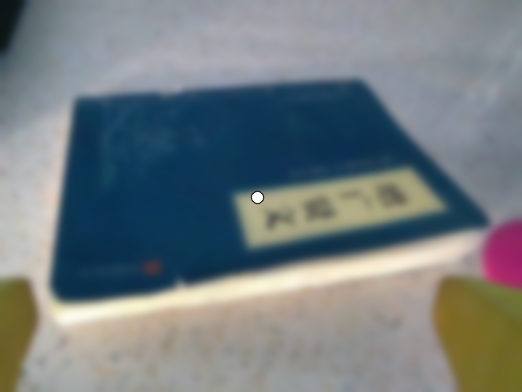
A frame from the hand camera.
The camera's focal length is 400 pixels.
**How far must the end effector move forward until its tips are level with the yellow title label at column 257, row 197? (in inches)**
4 inches

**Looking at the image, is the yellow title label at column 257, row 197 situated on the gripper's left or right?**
right

